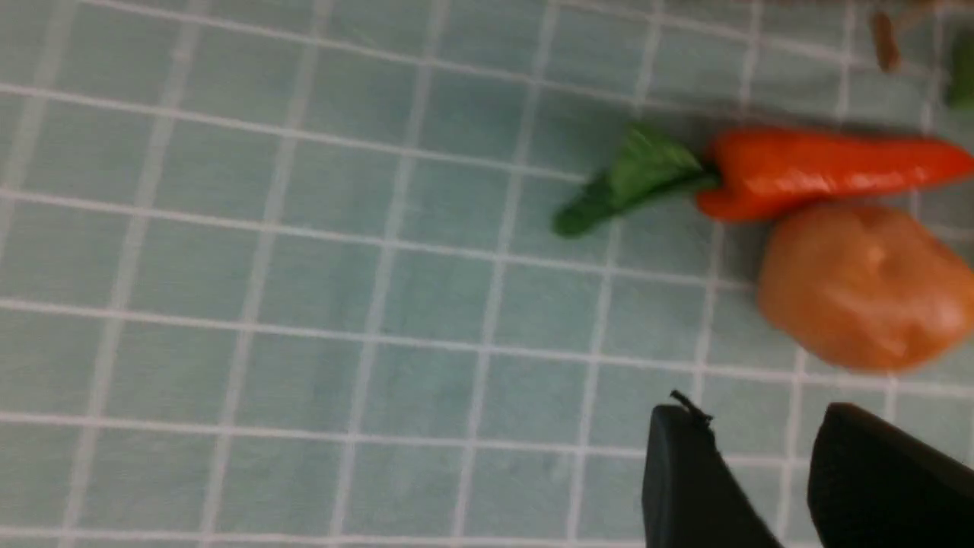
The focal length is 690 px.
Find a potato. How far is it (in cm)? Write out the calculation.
Location: (864, 284)
Opposite edges: (858, 370), (878, 206)
Span in pixels = √((878 − 858)² + (370 − 206)²) = 165 px
Physical span ≈ 6.4 cm
Distance from the camera = focal length × physical span ÷ span in pixels = 690 × 6.4 ÷ 165 = 26.8 cm
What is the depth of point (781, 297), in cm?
27.0
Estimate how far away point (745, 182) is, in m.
0.27
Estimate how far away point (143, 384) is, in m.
0.26
